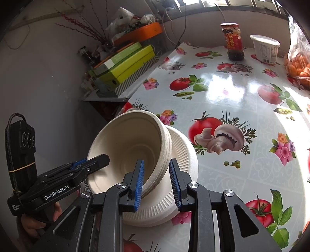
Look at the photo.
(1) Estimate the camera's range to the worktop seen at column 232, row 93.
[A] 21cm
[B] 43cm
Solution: A
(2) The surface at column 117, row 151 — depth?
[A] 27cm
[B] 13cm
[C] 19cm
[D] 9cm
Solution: C
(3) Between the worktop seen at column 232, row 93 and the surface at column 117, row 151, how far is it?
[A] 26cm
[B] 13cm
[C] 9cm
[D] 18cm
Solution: A
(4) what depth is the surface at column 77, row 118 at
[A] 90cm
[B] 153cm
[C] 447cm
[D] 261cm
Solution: A
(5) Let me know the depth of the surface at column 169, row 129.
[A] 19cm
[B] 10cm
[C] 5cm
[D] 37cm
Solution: A
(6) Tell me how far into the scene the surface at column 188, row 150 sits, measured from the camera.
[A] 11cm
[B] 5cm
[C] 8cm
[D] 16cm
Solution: D
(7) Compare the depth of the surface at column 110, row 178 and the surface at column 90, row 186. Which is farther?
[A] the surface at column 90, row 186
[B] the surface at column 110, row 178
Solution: B
